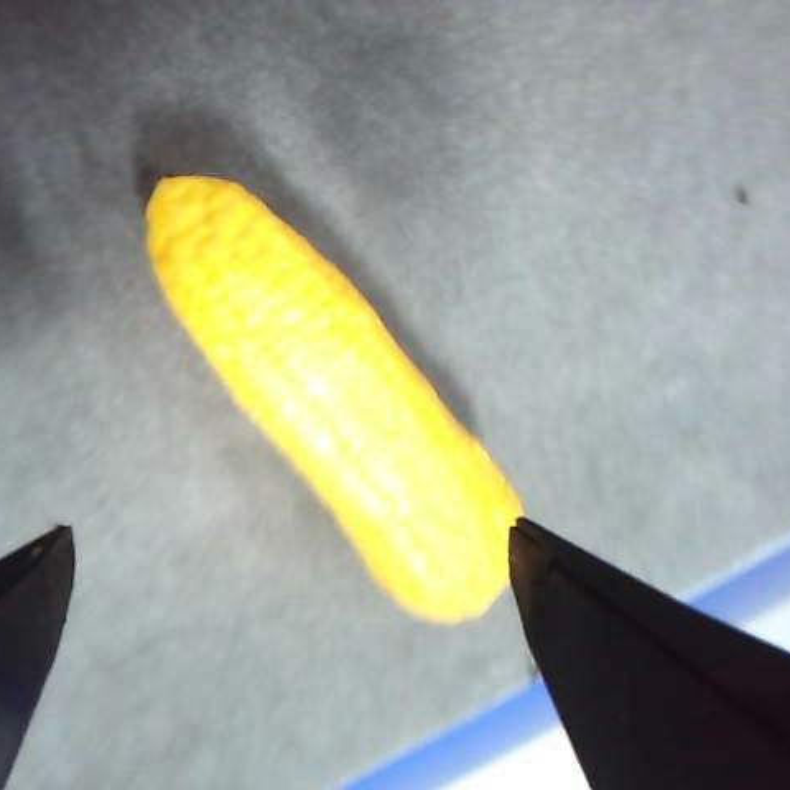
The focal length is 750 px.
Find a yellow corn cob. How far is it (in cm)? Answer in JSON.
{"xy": [290, 336], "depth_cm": 16.3}
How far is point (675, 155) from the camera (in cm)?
21.6
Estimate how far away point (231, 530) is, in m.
0.21
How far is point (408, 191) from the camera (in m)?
0.20
